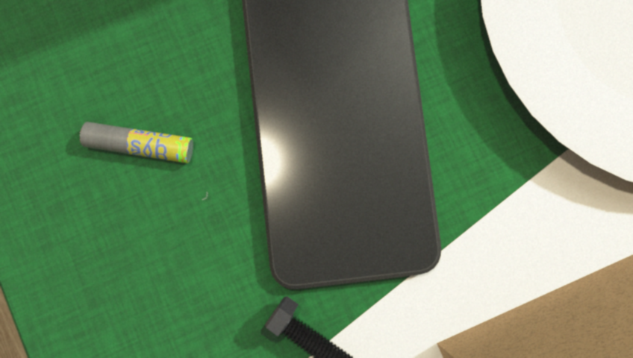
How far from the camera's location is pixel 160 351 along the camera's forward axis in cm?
22.9

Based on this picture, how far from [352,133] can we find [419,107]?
3.0cm

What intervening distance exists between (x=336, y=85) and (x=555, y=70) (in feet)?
0.297

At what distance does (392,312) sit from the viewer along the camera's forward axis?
0.231 metres

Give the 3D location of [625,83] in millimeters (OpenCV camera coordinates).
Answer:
(131, -40, 238)

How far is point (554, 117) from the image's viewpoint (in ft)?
0.736

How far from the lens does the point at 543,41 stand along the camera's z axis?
0.766 ft

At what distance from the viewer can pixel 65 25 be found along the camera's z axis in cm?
24.2

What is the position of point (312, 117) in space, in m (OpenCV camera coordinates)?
(-0.002, -0.025, 0.231)

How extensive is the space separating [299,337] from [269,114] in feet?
0.296

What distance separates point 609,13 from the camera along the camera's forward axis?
0.242 metres

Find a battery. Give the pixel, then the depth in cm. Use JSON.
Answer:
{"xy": [136, 142], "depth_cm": 22.7}

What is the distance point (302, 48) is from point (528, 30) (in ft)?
0.307

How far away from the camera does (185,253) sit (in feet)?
0.765

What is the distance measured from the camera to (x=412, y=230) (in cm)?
22.7
